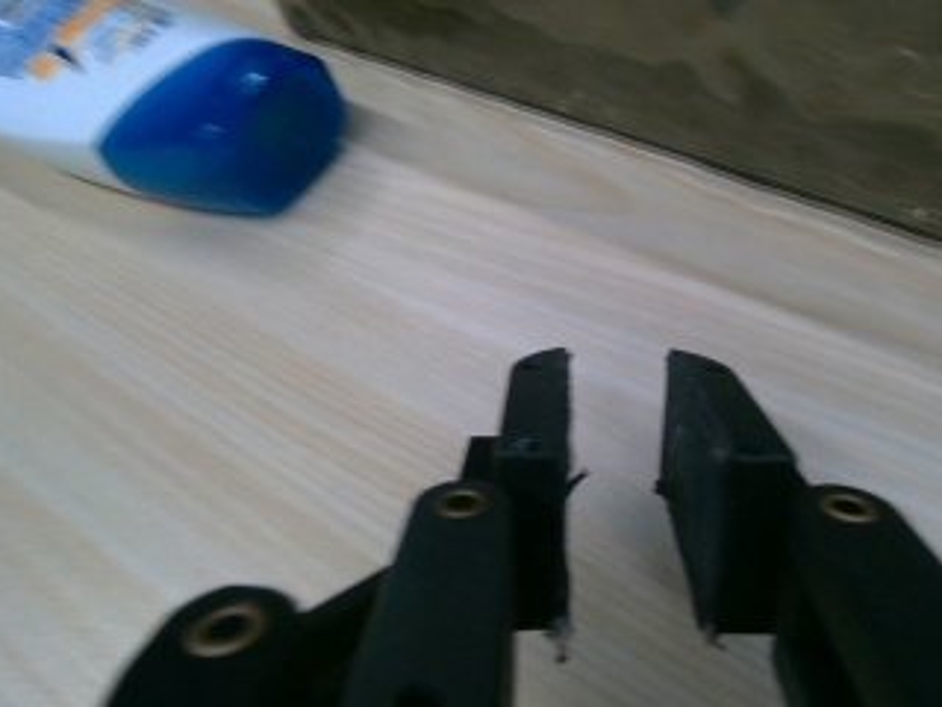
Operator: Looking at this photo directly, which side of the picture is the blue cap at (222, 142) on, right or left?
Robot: left
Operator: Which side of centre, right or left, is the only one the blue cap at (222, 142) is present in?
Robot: left
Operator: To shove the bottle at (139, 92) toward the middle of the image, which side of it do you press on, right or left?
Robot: left
